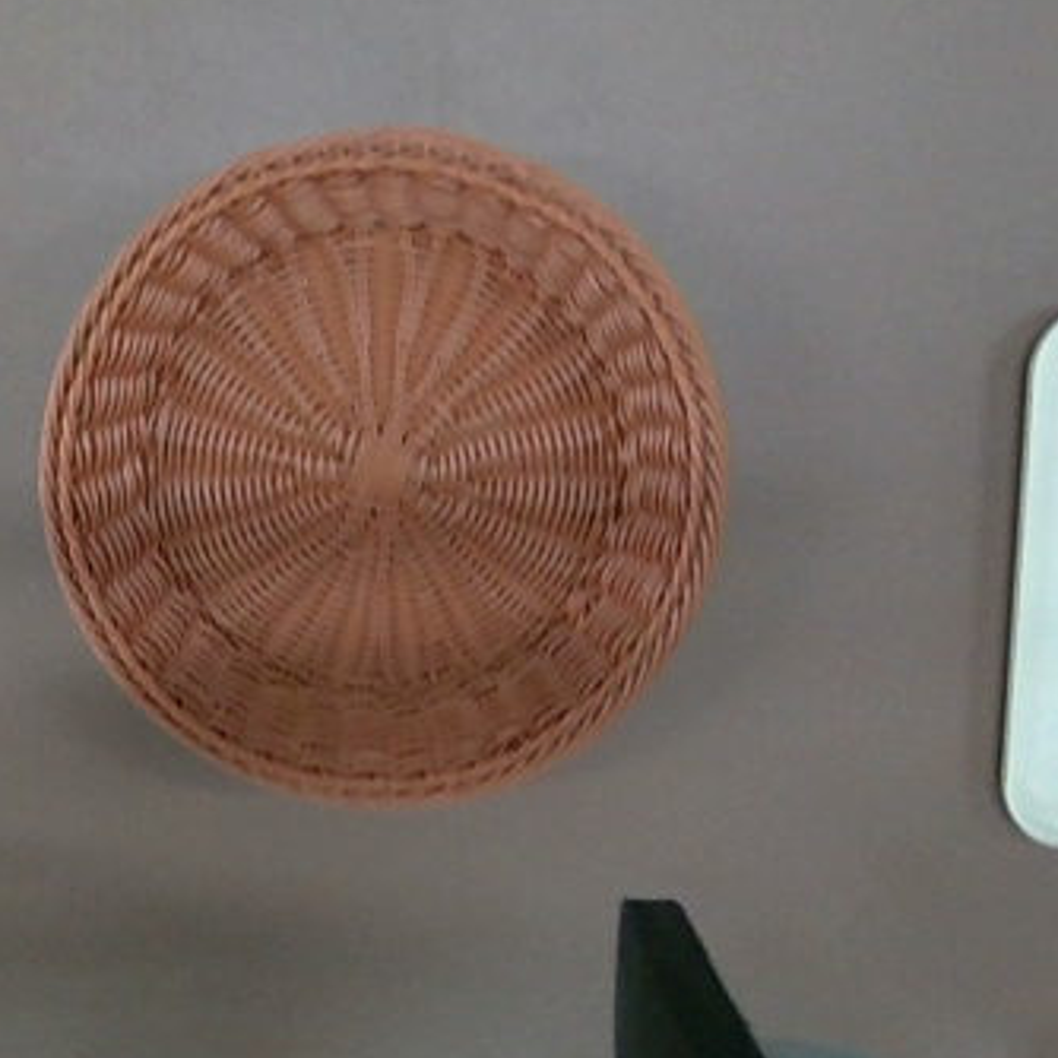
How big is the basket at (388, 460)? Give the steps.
Real span ≈ 28.9 cm
Opposite edges: (42, 467), (723, 467)
Apparent span = 723 - 42 = 681 px
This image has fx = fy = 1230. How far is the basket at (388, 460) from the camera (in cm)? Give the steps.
Depth = focal length × real span / apparent span = 1230 × 28.9 / 681 = 52.2 cm
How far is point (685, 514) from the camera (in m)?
0.529
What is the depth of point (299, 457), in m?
0.570
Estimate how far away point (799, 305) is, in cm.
56.1
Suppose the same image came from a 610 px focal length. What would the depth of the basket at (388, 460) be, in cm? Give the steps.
Depth = focal length × real span / apparent span = 610 × 28.9 / 681 = 25.9 cm
